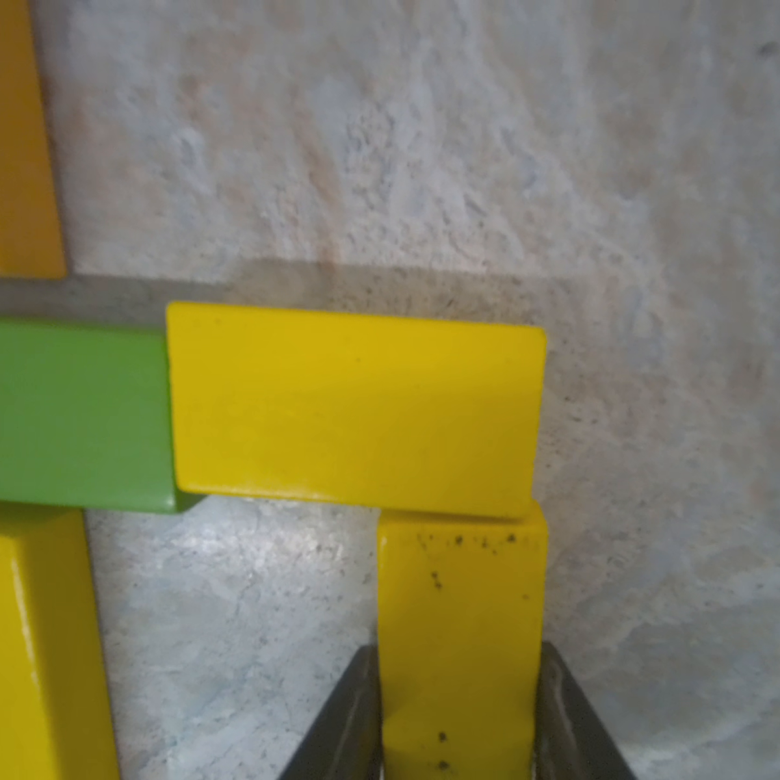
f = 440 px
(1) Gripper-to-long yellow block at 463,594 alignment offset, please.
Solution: 0.1 centimeters to the right and 2.6 centimeters up
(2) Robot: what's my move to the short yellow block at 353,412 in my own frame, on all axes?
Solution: 1.7 centimeters to the left, 5.6 centimeters up and 0.1 centimeters forward
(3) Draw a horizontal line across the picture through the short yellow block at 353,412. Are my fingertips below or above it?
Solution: below
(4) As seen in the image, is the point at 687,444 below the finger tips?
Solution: no
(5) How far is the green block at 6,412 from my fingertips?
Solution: ~9.4 centimeters
